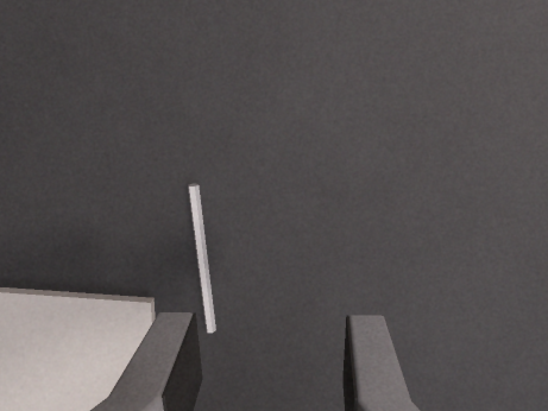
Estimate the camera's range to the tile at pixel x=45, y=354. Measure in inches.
About 10.2in.
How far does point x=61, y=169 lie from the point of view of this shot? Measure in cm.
About 22.6cm.
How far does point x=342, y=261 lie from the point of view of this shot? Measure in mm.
About 227mm.
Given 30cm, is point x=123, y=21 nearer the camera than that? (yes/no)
Yes.
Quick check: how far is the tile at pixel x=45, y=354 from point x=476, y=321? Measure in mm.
About 228mm.
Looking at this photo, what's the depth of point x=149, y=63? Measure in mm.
About 204mm.
